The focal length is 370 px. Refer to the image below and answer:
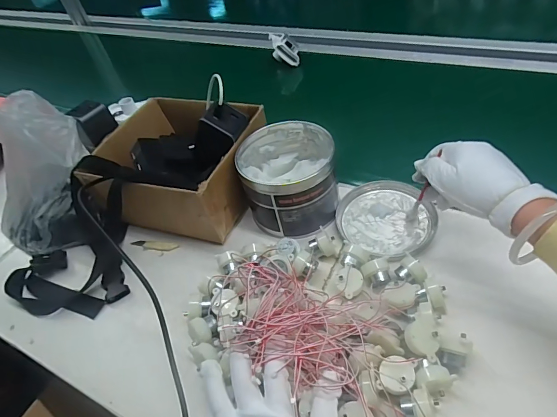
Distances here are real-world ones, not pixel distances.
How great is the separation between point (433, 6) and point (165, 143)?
2.308m

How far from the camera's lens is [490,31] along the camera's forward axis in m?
2.123

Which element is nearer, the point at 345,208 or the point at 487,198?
the point at 487,198

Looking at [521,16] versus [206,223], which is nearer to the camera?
[206,223]

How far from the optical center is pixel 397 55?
0.794m

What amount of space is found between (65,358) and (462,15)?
2.567 meters

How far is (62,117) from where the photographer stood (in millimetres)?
484

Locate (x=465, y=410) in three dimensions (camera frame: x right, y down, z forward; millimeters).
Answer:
(171, 185, 330)

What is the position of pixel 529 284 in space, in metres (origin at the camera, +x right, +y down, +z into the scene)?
(0.284, 0.086, 0.403)

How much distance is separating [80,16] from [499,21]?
6.969 feet

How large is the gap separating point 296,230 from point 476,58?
0.542 metres

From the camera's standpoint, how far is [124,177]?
18.29 inches

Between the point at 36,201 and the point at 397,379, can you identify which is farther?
the point at 36,201

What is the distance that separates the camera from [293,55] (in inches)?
32.58

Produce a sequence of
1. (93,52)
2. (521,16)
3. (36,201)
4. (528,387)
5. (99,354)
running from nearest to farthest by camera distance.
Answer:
1. (528,387)
2. (99,354)
3. (36,201)
4. (93,52)
5. (521,16)

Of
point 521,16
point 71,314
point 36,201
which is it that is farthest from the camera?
point 521,16

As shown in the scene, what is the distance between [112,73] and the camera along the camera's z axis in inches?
56.33

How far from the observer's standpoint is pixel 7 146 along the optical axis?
464 millimetres

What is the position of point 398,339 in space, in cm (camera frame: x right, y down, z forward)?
(12.0, 13.1, 36.3)

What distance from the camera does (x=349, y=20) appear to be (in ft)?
8.429

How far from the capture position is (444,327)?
0.383 metres

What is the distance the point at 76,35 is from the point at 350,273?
138.5 centimetres

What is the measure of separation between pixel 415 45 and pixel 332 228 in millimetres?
544
